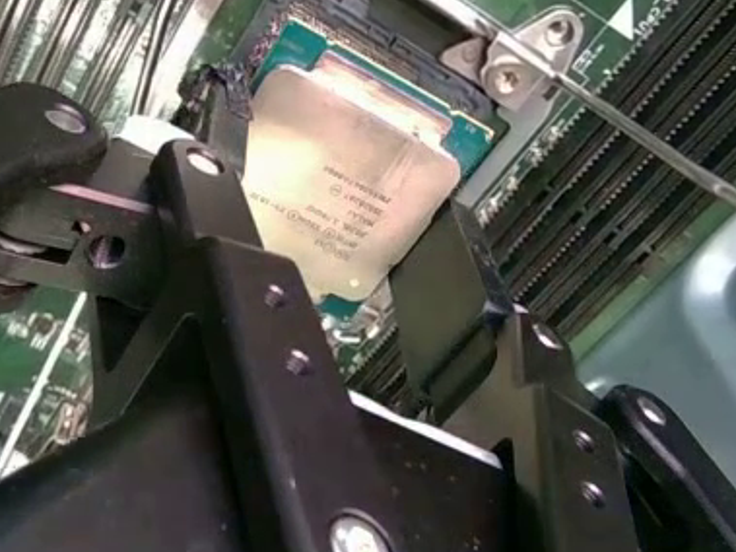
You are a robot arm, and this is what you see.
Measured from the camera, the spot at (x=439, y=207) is 15.9 centimetres away.
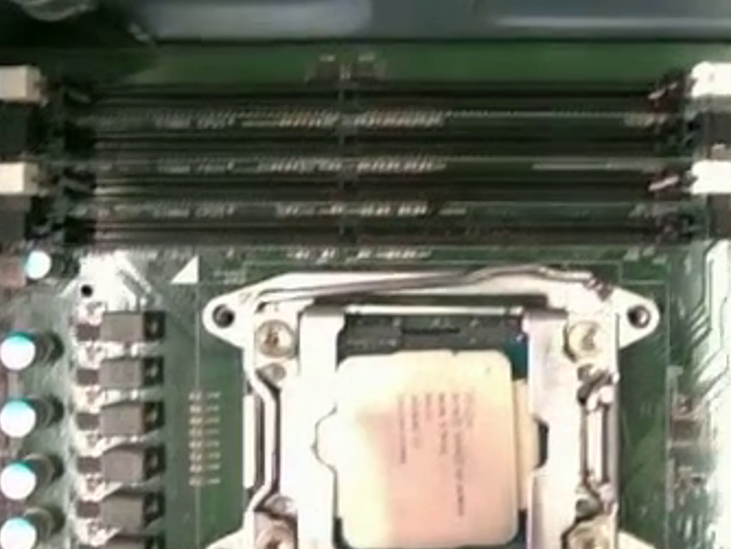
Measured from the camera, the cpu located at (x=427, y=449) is 18.9 centimetres away.
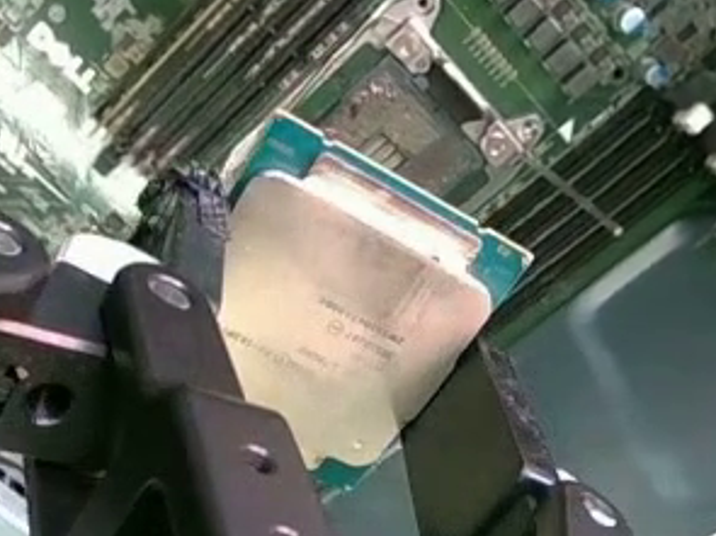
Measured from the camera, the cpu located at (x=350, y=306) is 15.0 centimetres away.
